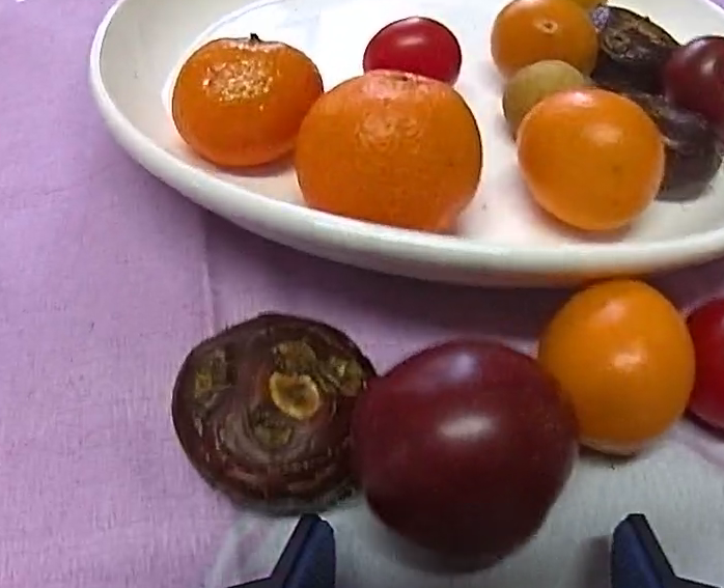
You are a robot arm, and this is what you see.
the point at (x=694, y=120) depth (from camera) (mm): 172
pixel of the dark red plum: (x=465, y=453)
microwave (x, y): Not visible.
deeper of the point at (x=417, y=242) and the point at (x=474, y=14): point at (x=474, y=14)
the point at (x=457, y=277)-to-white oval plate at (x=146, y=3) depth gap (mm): 80
